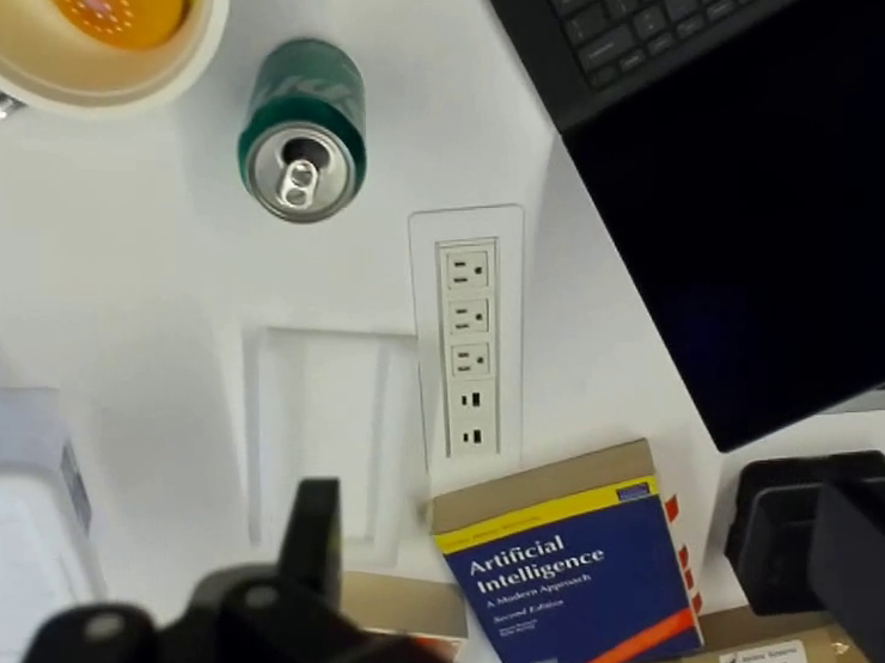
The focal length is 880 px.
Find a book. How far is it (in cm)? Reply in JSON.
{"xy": [566, 562], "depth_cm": 74.0}
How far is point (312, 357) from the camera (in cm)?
64.1
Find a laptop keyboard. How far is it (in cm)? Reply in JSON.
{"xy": [629, 18], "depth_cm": 50.3}
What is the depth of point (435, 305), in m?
0.625
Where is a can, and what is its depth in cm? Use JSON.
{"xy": [305, 126], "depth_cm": 42.1}
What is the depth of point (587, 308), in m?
0.636
